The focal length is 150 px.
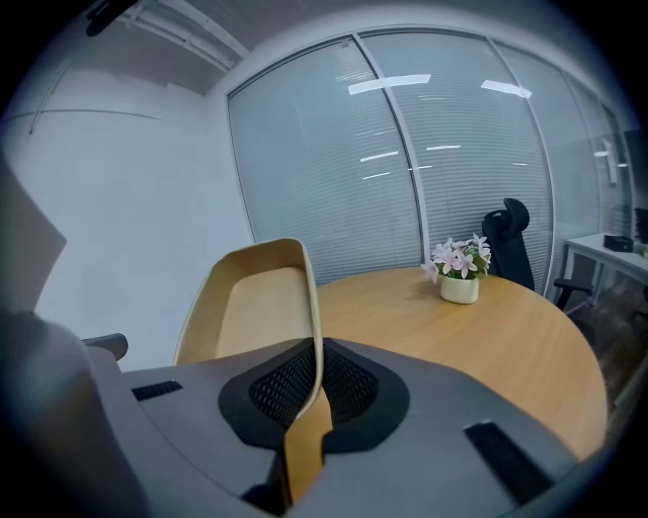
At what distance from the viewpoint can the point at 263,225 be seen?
0.933 metres

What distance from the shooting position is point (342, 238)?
0.823m

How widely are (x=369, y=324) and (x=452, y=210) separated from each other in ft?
2.276

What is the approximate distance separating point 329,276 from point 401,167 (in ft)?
2.329

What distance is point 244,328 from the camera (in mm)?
144

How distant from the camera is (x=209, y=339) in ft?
0.428

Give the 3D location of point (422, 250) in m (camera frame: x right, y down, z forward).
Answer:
(0.507, -0.056, 0.707)

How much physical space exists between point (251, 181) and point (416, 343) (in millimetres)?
1109

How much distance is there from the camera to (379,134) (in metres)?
0.600

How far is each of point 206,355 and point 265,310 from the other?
0.278 ft

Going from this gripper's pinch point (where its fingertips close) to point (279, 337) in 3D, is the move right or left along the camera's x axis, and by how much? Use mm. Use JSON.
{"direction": "left", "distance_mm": 36}

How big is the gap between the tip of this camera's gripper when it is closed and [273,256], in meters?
0.098

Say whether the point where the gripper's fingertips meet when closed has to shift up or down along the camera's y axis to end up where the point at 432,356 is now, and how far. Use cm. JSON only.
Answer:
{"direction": "down", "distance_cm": 13.3}

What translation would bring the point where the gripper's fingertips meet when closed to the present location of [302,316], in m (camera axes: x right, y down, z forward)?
(-0.015, 0.001, 0.038)

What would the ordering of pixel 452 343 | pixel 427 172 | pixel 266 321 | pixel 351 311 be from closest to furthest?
pixel 266 321
pixel 452 343
pixel 351 311
pixel 427 172

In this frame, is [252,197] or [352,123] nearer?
[352,123]

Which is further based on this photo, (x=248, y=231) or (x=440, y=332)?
(x=248, y=231)

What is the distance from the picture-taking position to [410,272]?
0.638m

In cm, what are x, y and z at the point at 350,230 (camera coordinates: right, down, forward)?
(14.2, -16.5, 79.7)

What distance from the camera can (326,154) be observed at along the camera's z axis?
699 mm

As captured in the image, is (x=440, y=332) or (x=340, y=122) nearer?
(x=440, y=332)

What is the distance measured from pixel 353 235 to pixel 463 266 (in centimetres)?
55.0

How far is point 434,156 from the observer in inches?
21.83

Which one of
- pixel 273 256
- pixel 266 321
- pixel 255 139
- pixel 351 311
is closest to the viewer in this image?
pixel 266 321

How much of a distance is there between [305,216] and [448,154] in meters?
0.817

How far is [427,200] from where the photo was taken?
63.0 cm

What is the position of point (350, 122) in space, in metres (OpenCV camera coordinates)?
(0.135, -0.702, 0.613)
